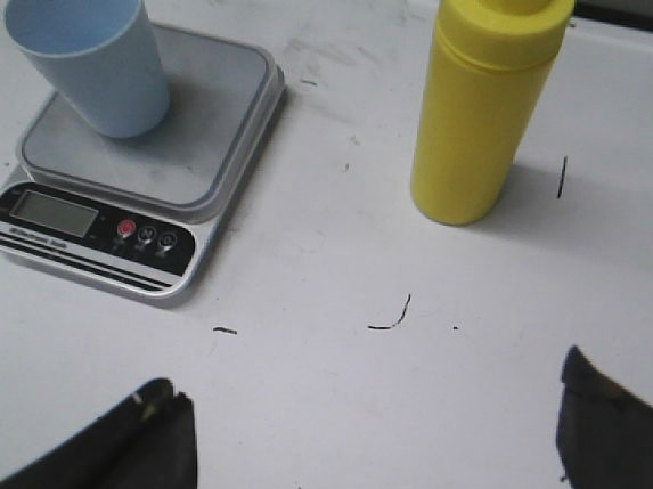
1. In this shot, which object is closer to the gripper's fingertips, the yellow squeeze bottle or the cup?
yellow squeeze bottle
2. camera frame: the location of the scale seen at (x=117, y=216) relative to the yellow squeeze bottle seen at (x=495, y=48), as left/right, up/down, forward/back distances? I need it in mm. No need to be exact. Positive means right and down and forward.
-220, +66, +116
